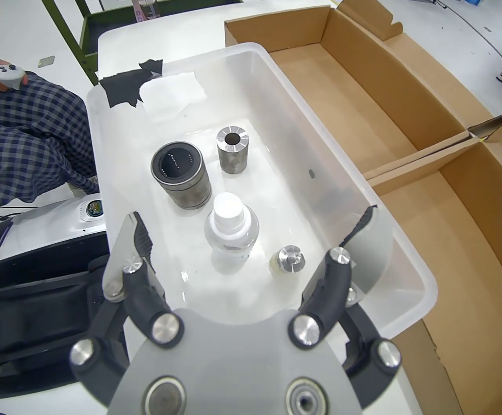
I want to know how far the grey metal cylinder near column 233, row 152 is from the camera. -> The depth is 21.1 cm.
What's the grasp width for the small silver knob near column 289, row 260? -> That'd be about 2.5 cm.
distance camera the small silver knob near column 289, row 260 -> Estimated at 17.1 cm.
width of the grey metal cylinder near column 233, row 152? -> roughly 3.5 cm
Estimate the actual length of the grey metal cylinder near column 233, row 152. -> My estimate is 6.0 cm.
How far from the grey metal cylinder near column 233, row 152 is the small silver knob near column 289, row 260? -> My estimate is 12.7 cm.
